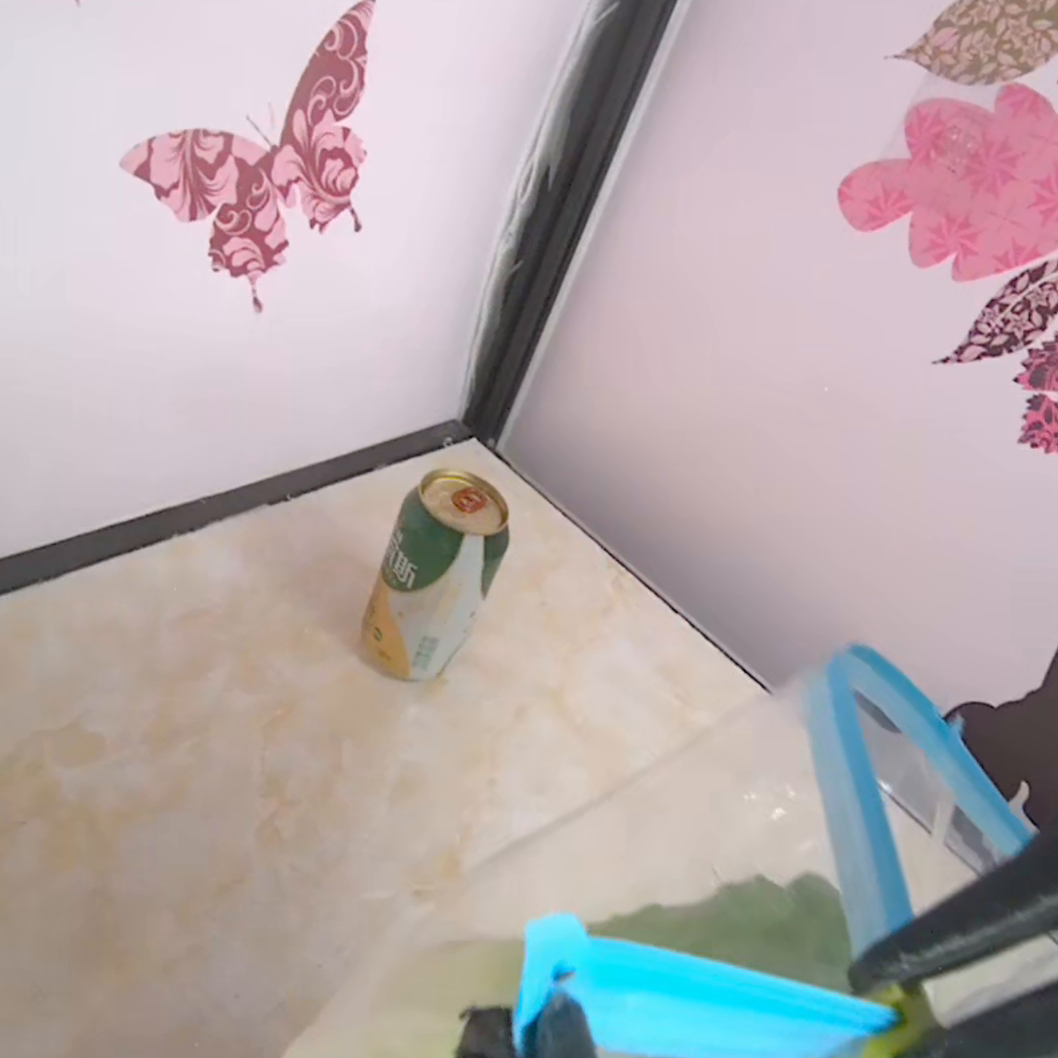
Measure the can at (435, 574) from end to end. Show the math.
Physical size ≈ 12.2 cm
Opposite edges: (397, 675), (474, 475)
Size in the image = √((474 − 397)² + (675 − 475)²) = 214 px
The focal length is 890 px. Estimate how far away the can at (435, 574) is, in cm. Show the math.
Depth = focal length × physical size / size in the image = 890 × 12.2 / 214 = 50.7 cm
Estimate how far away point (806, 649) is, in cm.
73.1
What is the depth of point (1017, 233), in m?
0.568
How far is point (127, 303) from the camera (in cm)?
52.0
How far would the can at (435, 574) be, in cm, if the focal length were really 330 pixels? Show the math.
Depth = focal length × physical size / size in the image = 330 × 12.2 / 214 = 18.8 cm
